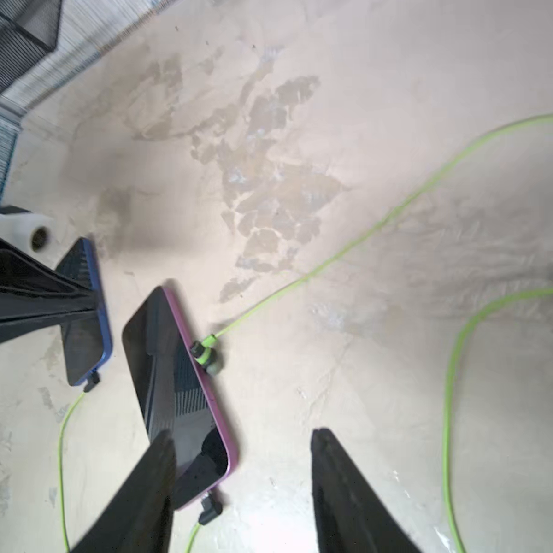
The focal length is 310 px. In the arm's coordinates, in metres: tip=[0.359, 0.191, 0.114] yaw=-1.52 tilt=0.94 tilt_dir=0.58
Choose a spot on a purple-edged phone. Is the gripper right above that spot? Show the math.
Purple-edged phone: pixel (176, 400)
Spot straight below the gripper: (346, 420)
Error right in the picture ≈ -0.128 m
Error up in the picture ≈ 0.005 m
Picture right, in the arm's axes = (cos(yaw), sin(yaw)) = (cos(-1.52), sin(-1.52)) = (0.051, -0.999)
Picture up, in the arm's axes = (-sin(yaw), cos(yaw)) = (0.999, 0.051)
Move = error right × picture right + error up × picture up = -0.128 × (0.051, -0.999) + 0.005 × (0.999, 0.051) = (-0.002, 0.128) m
Target = tip + move = (0.359, 0.191) + (-0.002, 0.128) = (0.357, 0.319) m
Distance to move = √((-0.002)² + 0.128²) = 0.128 m
Lined up (within 0.02 m)? 0.128 ≥ 0.02, so no
